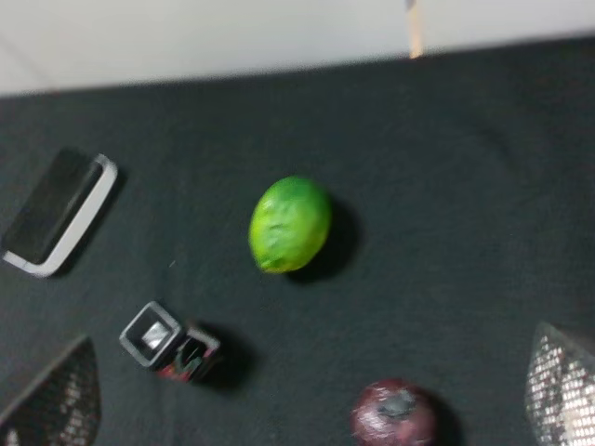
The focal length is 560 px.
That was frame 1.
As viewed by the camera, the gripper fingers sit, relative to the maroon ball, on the left.
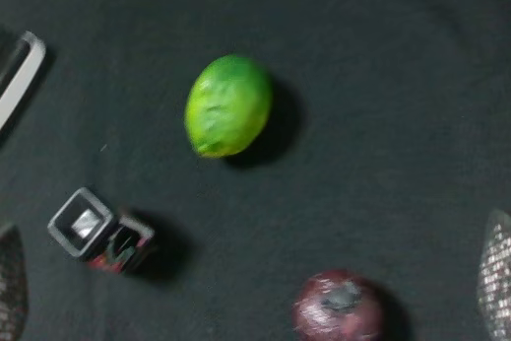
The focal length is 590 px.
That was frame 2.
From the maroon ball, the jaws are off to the left as seen in the photo.
